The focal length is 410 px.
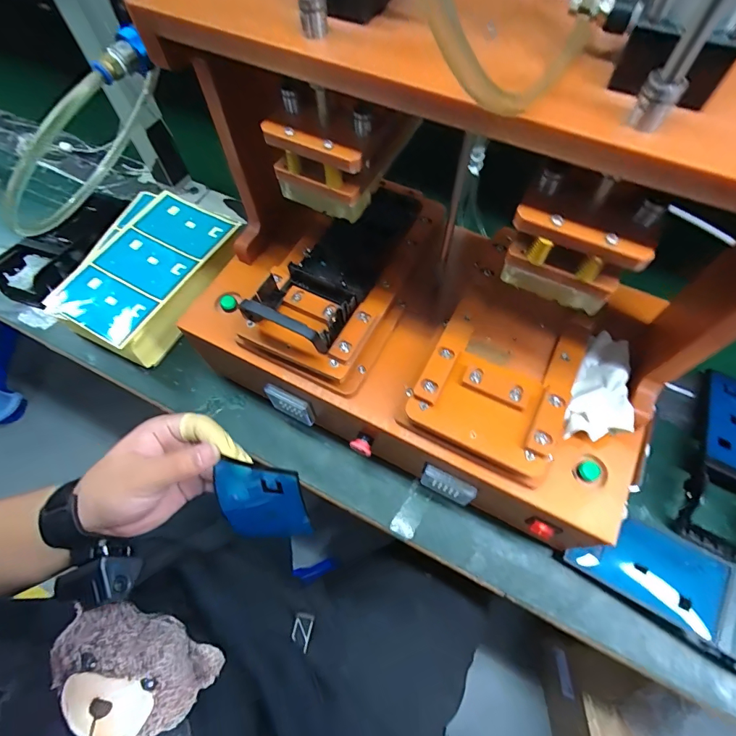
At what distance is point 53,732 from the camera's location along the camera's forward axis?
0.241 m

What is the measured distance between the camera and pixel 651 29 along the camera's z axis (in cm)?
18.4

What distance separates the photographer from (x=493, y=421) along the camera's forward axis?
344 mm

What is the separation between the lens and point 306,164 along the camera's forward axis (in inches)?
11.50

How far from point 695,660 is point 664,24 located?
1.677ft

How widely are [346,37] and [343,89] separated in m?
0.033

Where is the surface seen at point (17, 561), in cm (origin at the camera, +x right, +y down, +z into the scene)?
(-27.8, 15.4, 32.8)

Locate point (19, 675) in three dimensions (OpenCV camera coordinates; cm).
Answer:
(-20.6, 18.2, 24.4)

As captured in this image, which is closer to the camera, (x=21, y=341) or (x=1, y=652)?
(x=1, y=652)

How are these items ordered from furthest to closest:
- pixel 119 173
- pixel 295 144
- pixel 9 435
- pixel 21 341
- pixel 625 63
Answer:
pixel 9 435, pixel 21 341, pixel 119 173, pixel 295 144, pixel 625 63

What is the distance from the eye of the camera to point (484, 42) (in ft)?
0.744

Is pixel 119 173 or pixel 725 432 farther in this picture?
pixel 119 173

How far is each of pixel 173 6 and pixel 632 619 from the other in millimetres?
611

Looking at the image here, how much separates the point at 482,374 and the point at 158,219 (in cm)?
51.1

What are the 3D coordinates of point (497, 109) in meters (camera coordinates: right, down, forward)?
(0.055, -0.110, 0.176)

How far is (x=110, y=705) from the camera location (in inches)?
10.93

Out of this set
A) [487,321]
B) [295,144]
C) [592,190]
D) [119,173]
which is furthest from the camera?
[119,173]

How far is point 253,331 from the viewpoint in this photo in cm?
39.2

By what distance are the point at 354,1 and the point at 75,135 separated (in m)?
0.710

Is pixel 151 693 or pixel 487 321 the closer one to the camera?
pixel 151 693

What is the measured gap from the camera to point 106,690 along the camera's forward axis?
0.935ft

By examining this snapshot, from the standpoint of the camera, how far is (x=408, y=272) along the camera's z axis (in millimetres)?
420

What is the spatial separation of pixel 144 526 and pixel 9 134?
0.830 m
